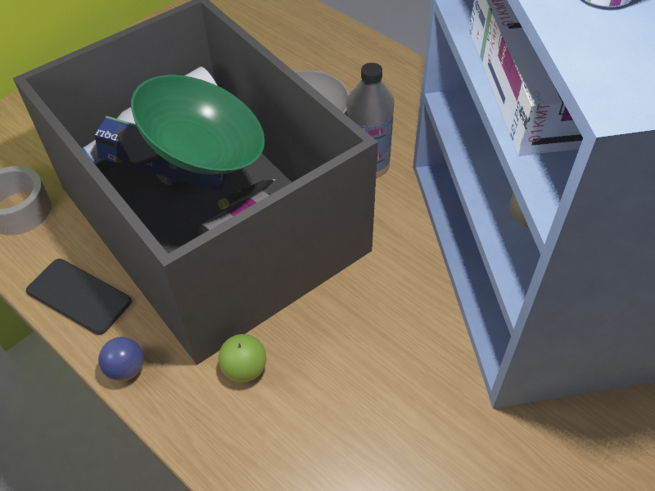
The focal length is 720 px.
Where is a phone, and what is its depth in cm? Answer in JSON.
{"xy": [79, 296], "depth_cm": 100.2}
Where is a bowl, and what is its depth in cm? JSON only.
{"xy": [196, 124], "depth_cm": 97.4}
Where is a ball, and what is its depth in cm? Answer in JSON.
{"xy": [120, 358], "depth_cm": 89.1}
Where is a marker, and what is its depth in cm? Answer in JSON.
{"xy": [244, 193], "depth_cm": 100.4}
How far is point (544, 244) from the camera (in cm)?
66.1
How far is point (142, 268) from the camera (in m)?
0.895
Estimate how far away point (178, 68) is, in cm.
111.6
